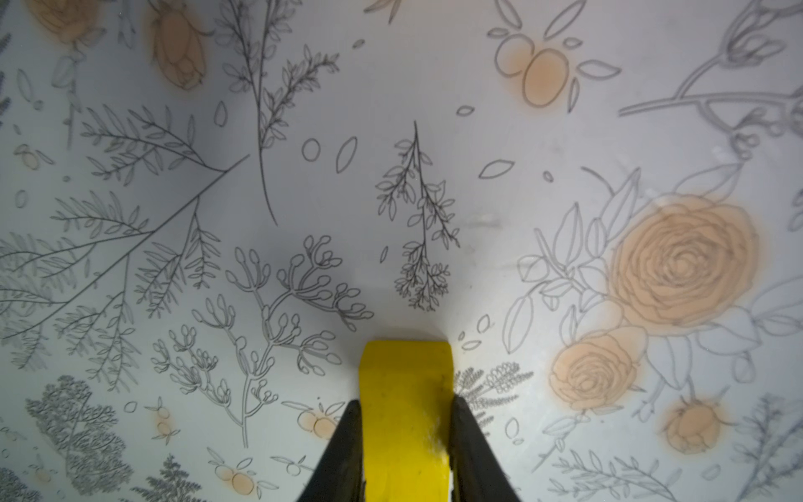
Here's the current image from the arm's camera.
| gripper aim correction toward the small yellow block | 0.0 cm to the left, 1.8 cm up |
